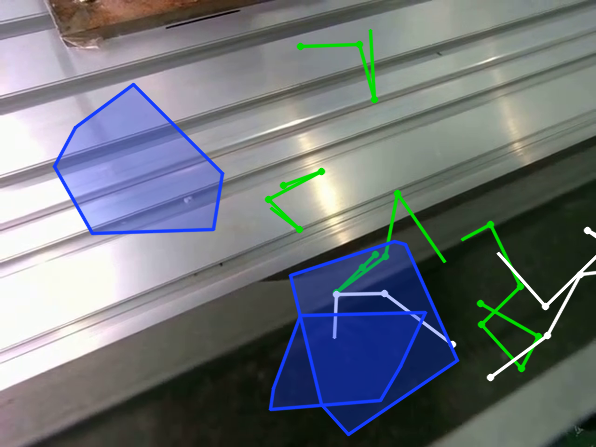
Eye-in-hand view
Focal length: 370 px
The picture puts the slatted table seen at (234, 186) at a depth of 0.205 m.
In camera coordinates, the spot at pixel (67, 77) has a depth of 0.193 m.
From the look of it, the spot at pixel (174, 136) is 0.201 m from the camera.
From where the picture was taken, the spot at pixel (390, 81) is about 0.233 m away.
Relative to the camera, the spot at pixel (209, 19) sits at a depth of 0.213 m.
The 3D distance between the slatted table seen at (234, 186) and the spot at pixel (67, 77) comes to 0.105 m.
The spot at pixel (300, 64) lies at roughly 0.222 m from the camera.
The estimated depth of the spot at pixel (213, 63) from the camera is 0.211 m.
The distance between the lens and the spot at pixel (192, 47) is 0.209 m.
